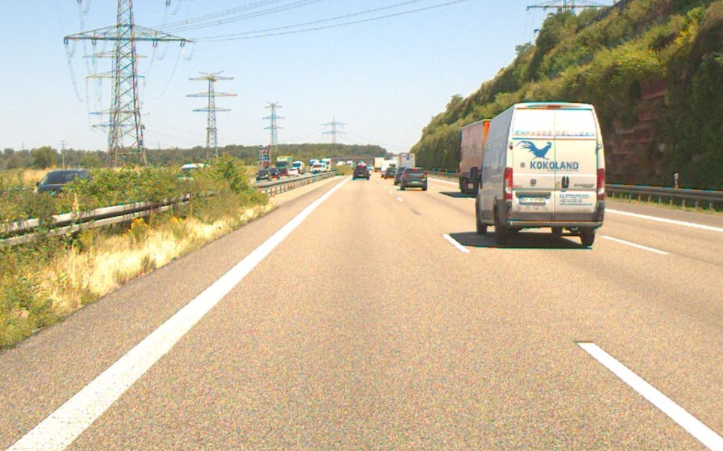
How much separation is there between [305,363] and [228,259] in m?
10.4

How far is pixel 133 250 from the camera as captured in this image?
1959 cm

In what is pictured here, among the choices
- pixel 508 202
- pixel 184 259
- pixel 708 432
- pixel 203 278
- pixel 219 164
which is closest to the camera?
pixel 708 432

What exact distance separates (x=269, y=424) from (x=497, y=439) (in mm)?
1381

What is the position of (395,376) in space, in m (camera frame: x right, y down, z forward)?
(0.25, 1.04, 8.85)

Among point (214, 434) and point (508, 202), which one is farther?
point (508, 202)

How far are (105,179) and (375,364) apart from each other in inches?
585

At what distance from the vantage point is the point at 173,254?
19.9 metres

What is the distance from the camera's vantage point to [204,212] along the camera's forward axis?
29061 millimetres

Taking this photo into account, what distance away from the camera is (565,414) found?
7.47 metres

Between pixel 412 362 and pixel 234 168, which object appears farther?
pixel 234 168

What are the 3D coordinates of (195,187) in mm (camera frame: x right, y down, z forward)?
(-4384, -966, 32025)

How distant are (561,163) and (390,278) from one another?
275 inches

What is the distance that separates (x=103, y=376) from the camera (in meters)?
8.76

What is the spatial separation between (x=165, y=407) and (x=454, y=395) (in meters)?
1.88

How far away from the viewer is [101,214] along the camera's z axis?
2137 centimetres

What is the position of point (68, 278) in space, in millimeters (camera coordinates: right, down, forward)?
(-3305, 562, 13810)

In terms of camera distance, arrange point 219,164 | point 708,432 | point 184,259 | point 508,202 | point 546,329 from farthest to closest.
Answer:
point 219,164 → point 508,202 → point 184,259 → point 546,329 → point 708,432

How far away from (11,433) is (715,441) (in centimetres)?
391

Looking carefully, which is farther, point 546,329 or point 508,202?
point 508,202

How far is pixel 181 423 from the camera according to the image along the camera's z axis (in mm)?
7169

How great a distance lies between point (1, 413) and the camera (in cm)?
741

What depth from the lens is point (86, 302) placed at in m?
13.5
